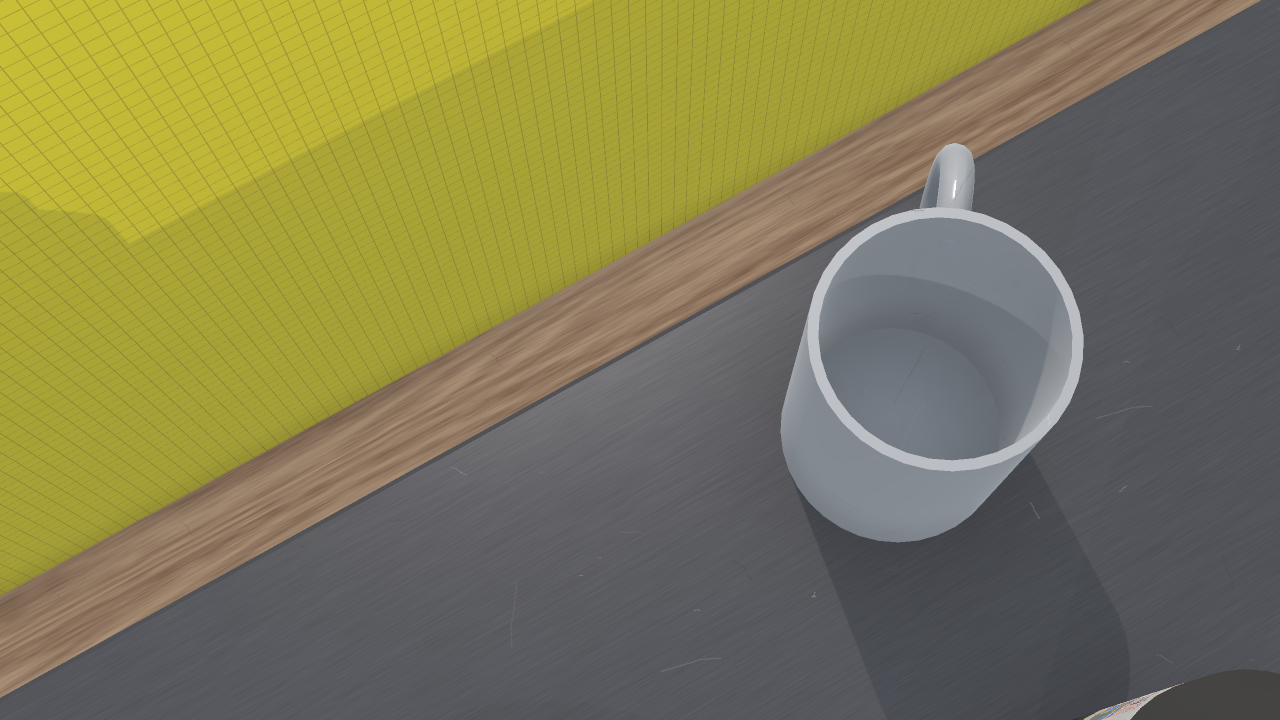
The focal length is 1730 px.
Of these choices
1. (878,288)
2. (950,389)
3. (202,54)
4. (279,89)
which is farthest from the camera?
(279,89)

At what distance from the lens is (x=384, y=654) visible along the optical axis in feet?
1.82

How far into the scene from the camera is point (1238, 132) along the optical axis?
0.60m

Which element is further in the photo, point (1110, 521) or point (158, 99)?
point (158, 99)

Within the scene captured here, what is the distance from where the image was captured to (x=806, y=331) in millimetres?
475

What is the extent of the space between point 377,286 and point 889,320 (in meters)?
0.67

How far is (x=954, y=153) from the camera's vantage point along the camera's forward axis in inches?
19.88

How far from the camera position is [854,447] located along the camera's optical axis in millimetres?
472

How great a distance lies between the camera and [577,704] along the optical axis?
0.55 metres

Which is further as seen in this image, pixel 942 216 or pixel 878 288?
pixel 878 288

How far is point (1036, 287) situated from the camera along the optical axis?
48.8 centimetres

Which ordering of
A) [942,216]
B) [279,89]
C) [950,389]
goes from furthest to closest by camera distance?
1. [279,89]
2. [950,389]
3. [942,216]

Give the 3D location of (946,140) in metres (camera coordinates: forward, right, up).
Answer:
(1.434, 0.254, 0.182)

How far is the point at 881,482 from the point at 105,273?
0.60 metres

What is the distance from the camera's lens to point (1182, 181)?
59.7cm

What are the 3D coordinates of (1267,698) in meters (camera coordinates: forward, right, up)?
(0.389, 0.141, -0.076)

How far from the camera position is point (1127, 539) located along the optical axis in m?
0.56

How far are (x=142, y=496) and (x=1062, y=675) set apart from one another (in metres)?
0.92

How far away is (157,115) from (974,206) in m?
0.43

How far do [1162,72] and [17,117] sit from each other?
495mm

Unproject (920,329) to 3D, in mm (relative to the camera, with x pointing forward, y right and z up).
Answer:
(576, 93, 10)

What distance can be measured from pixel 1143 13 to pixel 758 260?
1.299 feet
